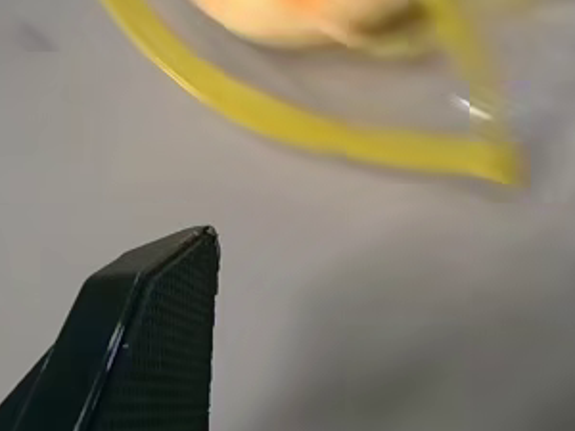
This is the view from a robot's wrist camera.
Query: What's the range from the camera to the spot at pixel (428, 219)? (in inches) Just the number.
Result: 5.9
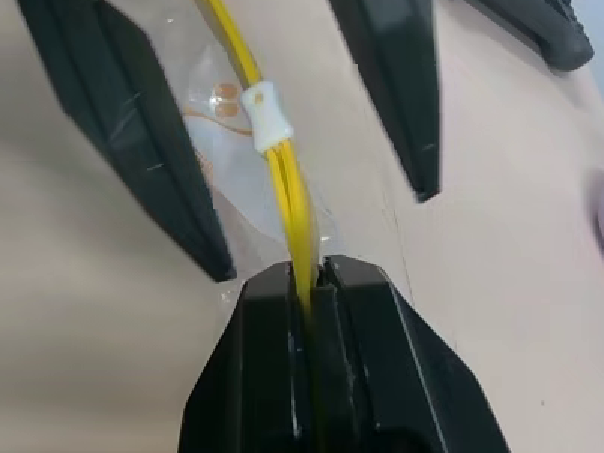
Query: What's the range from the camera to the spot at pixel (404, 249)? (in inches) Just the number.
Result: 12.3
